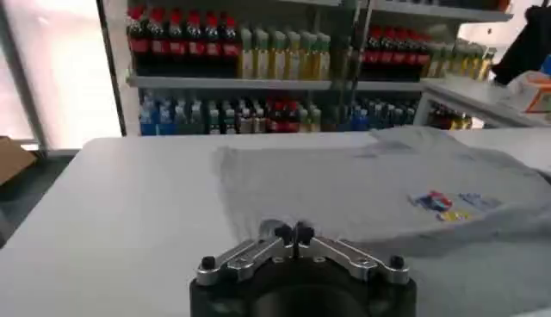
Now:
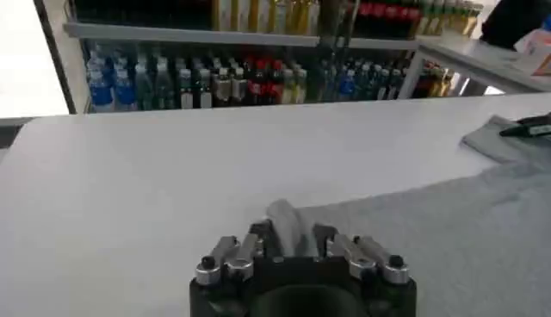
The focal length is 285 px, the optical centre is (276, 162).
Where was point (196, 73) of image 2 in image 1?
[224, 112]
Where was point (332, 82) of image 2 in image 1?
[344, 120]
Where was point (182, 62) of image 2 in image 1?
[212, 104]
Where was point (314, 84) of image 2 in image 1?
[327, 122]
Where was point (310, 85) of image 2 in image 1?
[323, 123]
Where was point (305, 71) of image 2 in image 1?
[319, 111]
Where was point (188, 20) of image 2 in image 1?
[218, 71]
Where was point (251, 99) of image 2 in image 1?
hidden
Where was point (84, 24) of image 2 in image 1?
[142, 77]
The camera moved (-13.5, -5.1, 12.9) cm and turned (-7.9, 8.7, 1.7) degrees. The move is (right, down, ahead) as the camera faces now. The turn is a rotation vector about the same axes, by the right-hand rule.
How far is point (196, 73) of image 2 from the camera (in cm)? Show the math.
Same point in image 1: (224, 112)
Lens distortion: small
With the camera's turn undone = (224, 112) rotated by (7.9, -8.7, -1.7) degrees = (173, 69)
Parallax in x = 173 − 196 = -23 px
Pixels from centre = 173 − 276 = -103 px
Depth = (focal length × move right − pixels from centre × move ahead) ÷ parallax = (285 × (-13.5) − (-103) × 12.9) ÷ (-23) = (-3847.5 − (-1328.7)) ÷ (-23) = -2518.8 ÷ (-23) = 109.5 cm
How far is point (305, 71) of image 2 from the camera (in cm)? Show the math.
Same point in image 1: (319, 111)
Lens distortion: small
With the camera's turn undone = (319, 111) rotated by (7.9, -8.7, -1.7) degrees = (274, 69)
Parallax in x = 274 − 305 = -31 px
Pixels from centre = 274 − 276 = -2 px
Depth = (focal length × move right − pixels from centre × move ahead) ÷ parallax = (285 × (-13.5) − (-2) × 12.9) ÷ (-31) = (-3847.5 − (-25.8)) ÷ (-31) = -3821.7 ÷ (-31) = 123.3 cm
